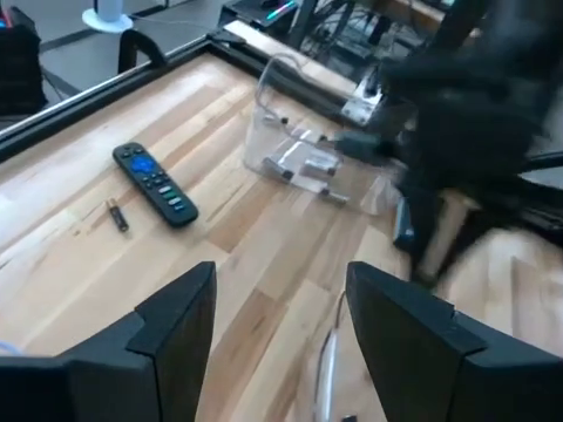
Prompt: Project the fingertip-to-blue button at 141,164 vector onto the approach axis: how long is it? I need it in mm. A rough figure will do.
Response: 365 mm

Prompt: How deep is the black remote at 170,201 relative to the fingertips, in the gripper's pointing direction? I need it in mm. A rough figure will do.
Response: 324 mm

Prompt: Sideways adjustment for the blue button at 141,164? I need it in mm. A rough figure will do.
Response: Left by 148 mm

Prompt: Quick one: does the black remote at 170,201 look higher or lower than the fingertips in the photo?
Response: Higher

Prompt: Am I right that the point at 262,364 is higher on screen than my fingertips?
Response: No

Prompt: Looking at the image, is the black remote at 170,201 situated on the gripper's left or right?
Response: Left

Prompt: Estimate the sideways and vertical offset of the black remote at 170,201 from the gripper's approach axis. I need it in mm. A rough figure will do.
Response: Left by 106 mm, down by 81 mm

